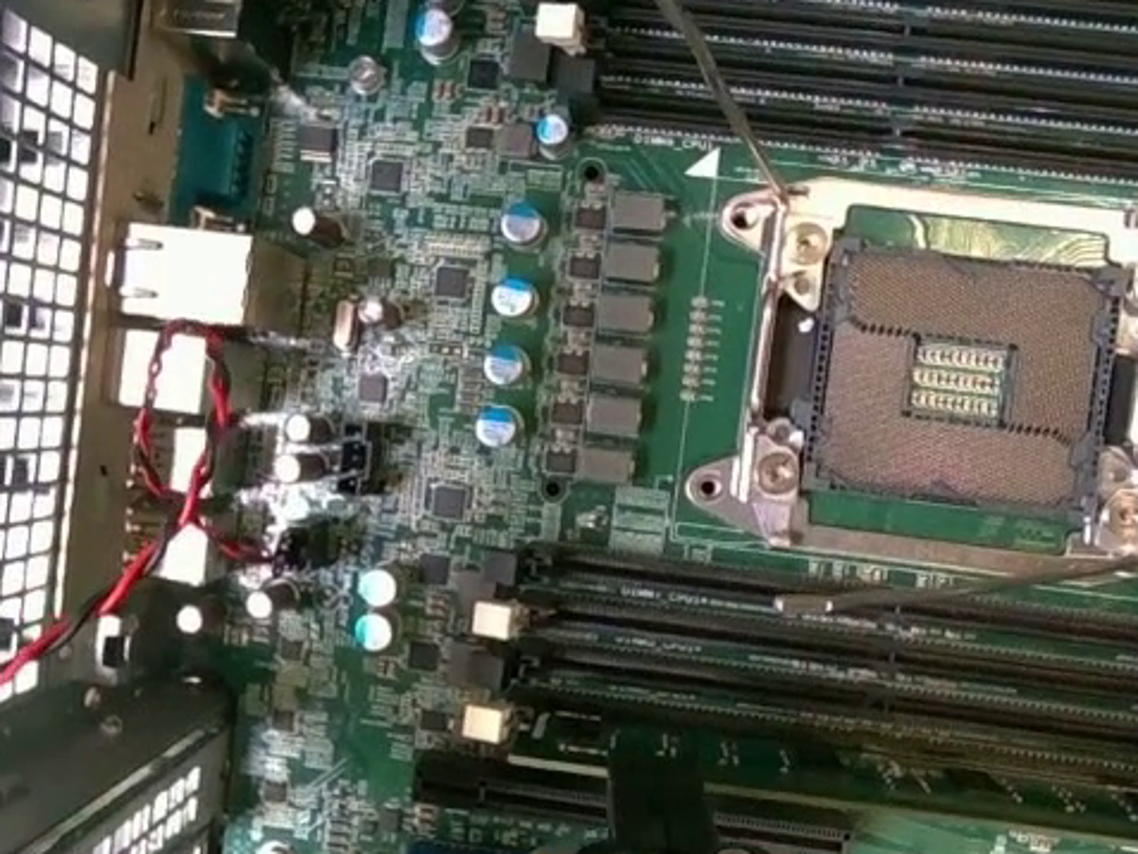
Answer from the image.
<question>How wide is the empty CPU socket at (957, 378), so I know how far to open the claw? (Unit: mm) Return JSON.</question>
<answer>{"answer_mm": 58}</answer>
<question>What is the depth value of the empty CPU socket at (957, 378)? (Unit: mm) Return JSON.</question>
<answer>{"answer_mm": 191}</answer>
